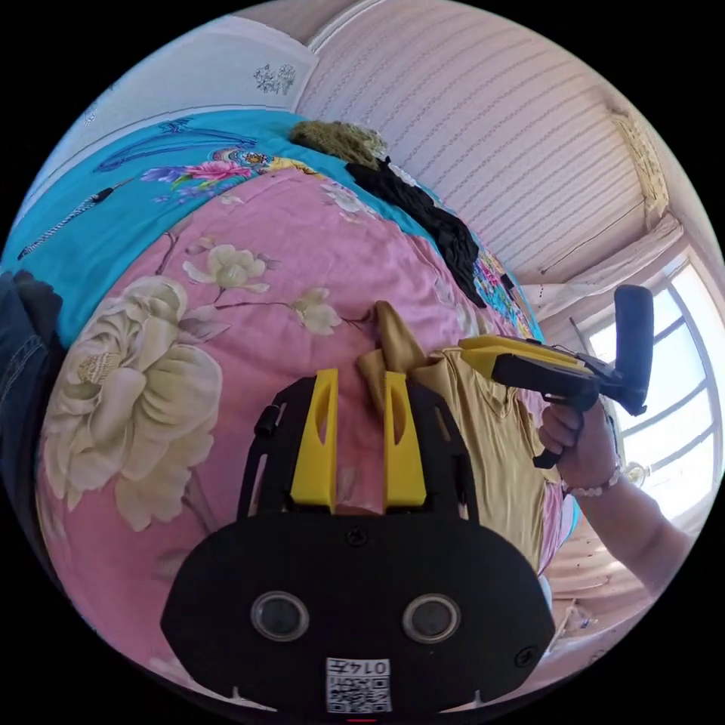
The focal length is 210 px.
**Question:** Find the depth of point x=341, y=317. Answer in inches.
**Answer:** 10 inches

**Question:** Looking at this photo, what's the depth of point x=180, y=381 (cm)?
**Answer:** 13 centimetres

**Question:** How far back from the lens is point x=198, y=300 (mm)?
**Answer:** 157 millimetres

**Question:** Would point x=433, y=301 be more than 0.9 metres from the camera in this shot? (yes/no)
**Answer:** No

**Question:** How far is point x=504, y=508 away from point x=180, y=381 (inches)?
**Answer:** 20 inches

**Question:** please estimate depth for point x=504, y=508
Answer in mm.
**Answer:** 291 millimetres

